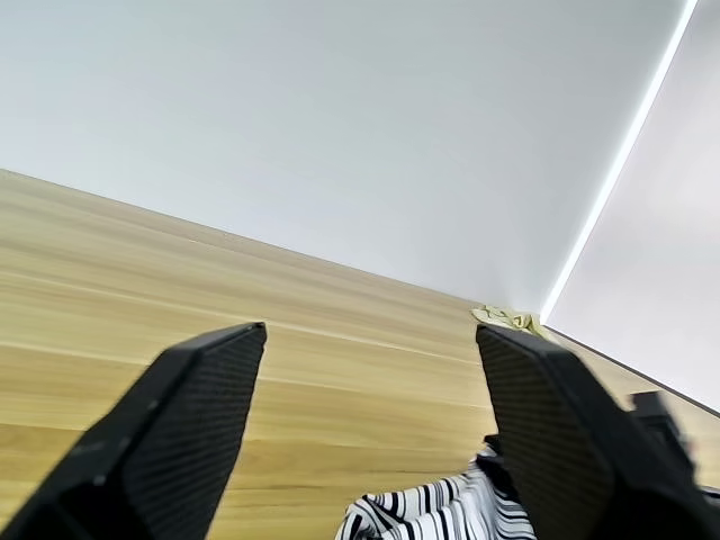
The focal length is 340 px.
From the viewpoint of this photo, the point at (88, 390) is 21.9 cm away.
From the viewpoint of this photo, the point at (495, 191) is 77.4 cm away.
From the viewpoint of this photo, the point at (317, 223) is 67.2 cm away.
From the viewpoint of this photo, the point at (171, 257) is 45.1 cm away.
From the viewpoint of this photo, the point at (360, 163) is 65.0 cm away.
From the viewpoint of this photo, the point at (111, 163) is 52.8 cm away.
